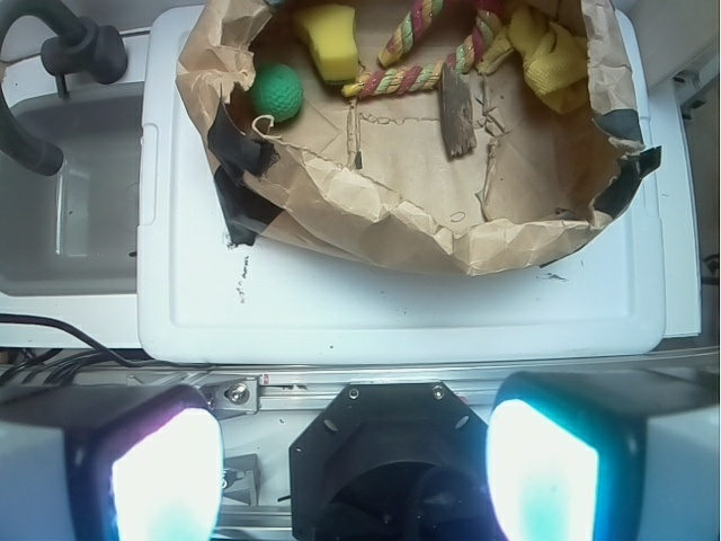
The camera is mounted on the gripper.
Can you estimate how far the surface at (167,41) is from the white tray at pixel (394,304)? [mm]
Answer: 292 mm.
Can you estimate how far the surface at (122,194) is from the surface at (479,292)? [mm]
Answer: 322 mm.
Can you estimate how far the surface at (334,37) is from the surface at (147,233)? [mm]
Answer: 205 mm.
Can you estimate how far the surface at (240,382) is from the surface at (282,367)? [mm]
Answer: 34 mm.
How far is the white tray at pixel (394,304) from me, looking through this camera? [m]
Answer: 0.282 m.
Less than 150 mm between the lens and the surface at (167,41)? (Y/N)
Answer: N.
